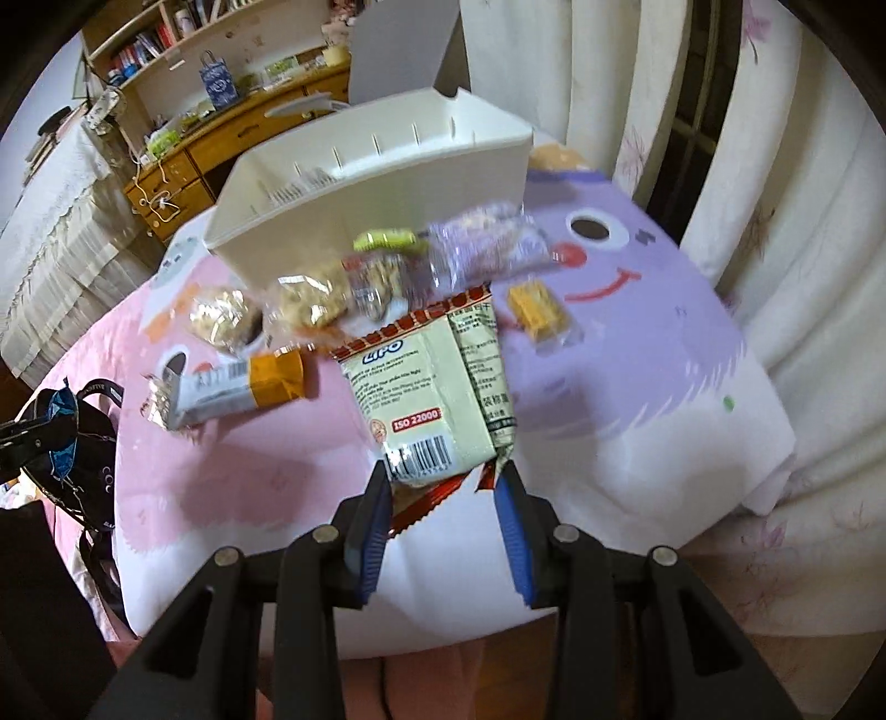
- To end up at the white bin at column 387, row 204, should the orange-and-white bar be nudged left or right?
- right
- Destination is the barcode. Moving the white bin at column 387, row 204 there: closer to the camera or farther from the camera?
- closer
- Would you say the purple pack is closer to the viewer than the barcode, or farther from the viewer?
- farther
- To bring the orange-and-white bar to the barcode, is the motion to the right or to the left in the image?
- right
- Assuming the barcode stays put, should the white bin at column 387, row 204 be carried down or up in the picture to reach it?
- down
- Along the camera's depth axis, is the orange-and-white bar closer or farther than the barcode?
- farther
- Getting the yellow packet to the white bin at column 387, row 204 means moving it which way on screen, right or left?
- left
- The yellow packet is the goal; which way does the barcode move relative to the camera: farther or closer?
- farther
